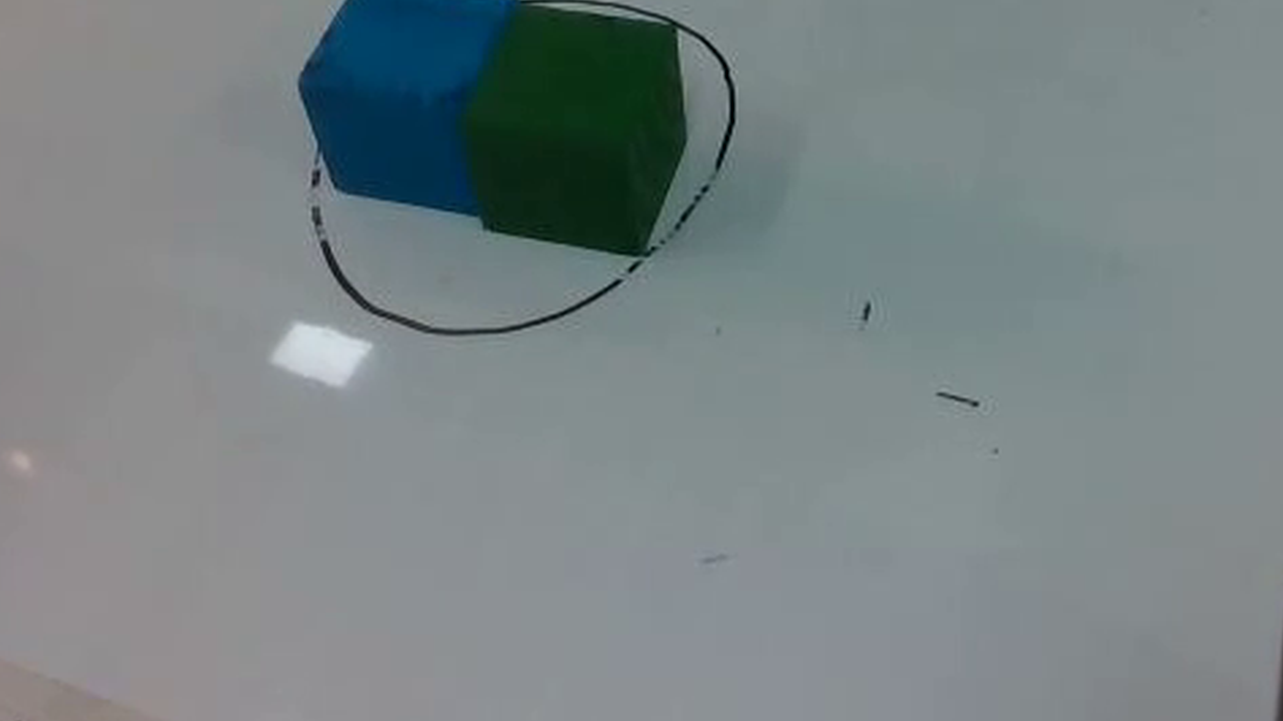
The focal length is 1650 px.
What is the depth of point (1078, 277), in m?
0.464
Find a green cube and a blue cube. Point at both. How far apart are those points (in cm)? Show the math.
Green cube: at (573, 123), depth ≈ 44.3 cm
Blue cube: at (405, 50), depth ≈ 46.2 cm
Offset in the image plane ≈ 5.4 cm
Depth offset = 46.2 − 44.3 = 1.9 cm
Distance = √(offset in the image plane² + depth offset²) = √(5.4² + 1.9²) = 5.7 cm
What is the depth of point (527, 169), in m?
0.454
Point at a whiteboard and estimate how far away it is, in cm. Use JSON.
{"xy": [682, 543], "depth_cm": 41.0}
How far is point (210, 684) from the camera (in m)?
0.388
